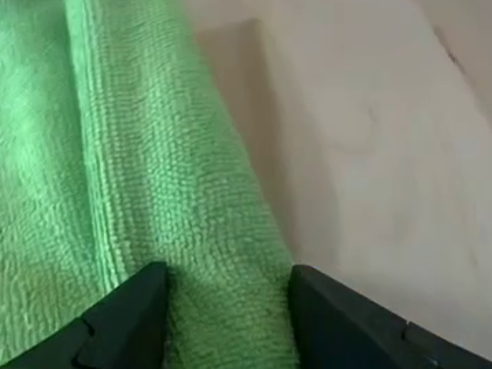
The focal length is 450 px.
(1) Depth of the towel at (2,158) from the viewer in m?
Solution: 0.143
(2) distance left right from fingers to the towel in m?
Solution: left 0.073
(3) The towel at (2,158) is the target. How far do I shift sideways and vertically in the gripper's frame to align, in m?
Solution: left 0.073 / up 0.022
